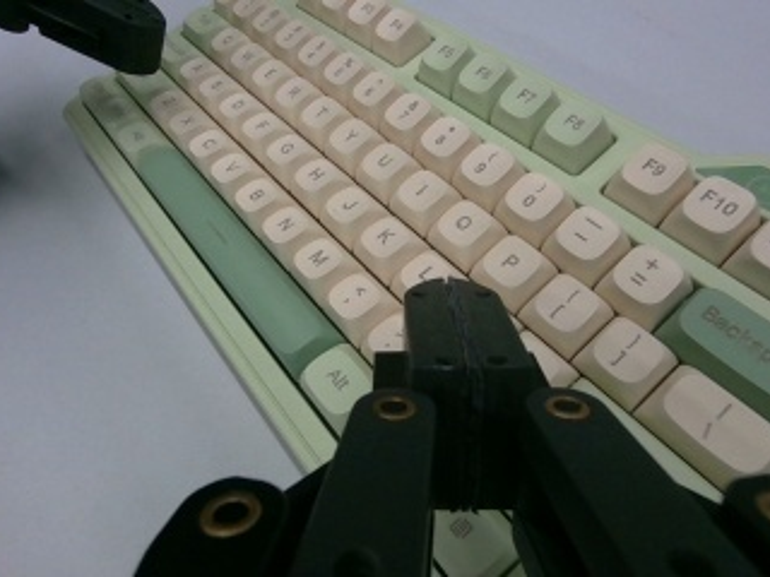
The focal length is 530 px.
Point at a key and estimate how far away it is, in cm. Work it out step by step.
Position in the image: (470, 227)
Opposite edges: (445, 253), (485, 212)
Size in pixels = √((485 − 445)² + (253 − 212)²) = 57 px
Physical size ≈ 1.7 cm
Distance = focal length × physical size ÷ size in pixels = 530 × 1.7 ÷ 57 = 15.8 cm
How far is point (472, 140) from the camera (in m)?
0.166
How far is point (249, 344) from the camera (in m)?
0.154
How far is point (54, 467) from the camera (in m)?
0.169
